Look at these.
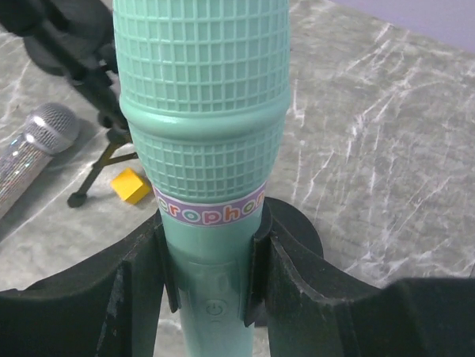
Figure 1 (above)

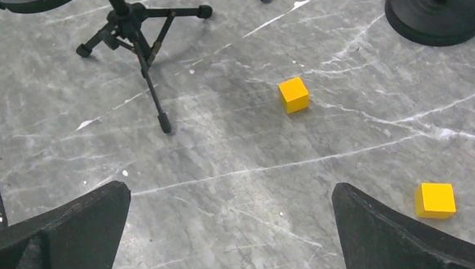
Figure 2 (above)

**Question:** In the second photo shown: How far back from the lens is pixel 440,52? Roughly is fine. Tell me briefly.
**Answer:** Depth: 39 cm.

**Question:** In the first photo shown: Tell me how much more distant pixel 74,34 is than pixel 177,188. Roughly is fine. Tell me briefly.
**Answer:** by 30 cm

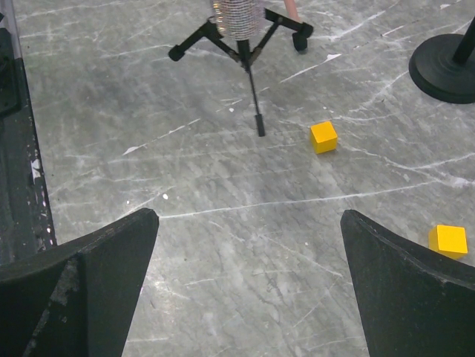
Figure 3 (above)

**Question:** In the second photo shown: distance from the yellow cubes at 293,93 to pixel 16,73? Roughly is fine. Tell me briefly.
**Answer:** My estimate is 37 cm.

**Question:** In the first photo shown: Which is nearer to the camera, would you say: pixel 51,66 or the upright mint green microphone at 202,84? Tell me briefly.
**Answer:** Should be the upright mint green microphone at 202,84.

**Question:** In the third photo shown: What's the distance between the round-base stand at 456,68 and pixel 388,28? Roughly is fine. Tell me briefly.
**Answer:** It comes to 12 cm.

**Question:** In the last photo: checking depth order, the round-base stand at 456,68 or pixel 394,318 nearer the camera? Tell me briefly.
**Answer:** Pixel 394,318 is closest.

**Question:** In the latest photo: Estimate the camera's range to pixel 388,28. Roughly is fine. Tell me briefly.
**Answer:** The camera is 45 cm from pixel 388,28.

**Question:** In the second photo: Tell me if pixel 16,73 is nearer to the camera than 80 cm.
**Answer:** Yes

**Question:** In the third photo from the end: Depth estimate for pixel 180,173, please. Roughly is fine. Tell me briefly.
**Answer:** That's 9 cm.

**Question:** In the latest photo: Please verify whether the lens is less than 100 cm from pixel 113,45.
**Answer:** Yes

